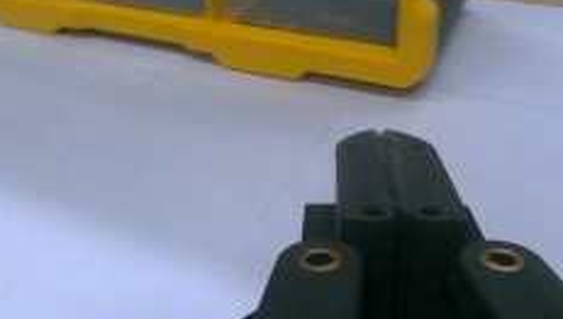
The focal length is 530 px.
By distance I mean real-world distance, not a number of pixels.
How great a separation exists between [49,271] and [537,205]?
202 mm

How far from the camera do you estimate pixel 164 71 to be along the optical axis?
0.340 metres

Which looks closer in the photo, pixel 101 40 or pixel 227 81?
pixel 227 81

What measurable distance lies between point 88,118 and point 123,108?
19mm

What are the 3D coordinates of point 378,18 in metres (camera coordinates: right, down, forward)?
(0.053, -0.075, 0.279)

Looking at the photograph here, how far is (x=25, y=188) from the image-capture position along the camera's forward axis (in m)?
0.258

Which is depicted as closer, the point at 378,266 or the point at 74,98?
the point at 378,266

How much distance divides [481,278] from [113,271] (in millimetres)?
174

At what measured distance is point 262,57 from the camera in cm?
31.5

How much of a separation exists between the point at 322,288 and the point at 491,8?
373 mm

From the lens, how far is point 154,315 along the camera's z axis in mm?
195

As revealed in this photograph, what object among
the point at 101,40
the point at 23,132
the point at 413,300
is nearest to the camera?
the point at 413,300

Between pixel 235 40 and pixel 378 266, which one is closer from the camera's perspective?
pixel 378 266

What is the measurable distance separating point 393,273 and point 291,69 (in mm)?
236

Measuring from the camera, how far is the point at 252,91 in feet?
1.028

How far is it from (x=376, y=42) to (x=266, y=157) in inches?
3.56

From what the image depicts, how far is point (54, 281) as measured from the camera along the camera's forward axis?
21.2cm

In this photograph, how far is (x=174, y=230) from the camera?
229mm

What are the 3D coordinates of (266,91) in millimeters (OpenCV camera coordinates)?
(-7, -40, 312)

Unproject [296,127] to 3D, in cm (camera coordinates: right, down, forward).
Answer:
(0.9, -1.7, 28.1)

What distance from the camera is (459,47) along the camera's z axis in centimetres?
33.8

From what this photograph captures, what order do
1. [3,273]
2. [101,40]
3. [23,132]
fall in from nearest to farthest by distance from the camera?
[3,273], [23,132], [101,40]

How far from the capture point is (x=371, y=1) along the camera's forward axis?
0.275m
